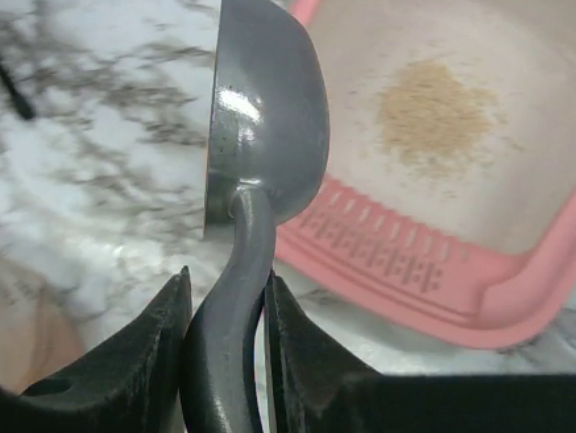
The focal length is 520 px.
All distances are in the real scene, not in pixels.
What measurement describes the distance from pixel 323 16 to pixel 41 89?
0.292 meters

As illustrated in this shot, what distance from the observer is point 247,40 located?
16.4cm

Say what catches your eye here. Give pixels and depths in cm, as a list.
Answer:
- pink litter box (563, 281): 36.1 cm
- grey metal scoop (266, 123): 15.6 cm

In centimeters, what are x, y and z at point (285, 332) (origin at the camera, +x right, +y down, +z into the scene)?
(-0.1, 2.2, 9.9)

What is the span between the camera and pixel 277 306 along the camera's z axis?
11.5 centimetres

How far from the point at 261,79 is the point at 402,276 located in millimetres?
232

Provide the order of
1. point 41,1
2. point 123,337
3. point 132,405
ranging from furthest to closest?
1. point 41,1
2. point 123,337
3. point 132,405

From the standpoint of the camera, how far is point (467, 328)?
35.1 cm

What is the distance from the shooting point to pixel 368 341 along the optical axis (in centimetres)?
43.9

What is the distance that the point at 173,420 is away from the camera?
10.4cm

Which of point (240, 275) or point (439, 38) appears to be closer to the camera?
point (240, 275)

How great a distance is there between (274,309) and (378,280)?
0.254 meters

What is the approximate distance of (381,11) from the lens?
52.7 centimetres

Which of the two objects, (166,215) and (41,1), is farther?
(41,1)

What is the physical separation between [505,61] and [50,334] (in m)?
0.472

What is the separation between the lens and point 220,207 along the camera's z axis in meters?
0.158

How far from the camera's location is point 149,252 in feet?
1.512

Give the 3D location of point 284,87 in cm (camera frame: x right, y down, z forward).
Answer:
(-0.1, -4.0, 16.3)
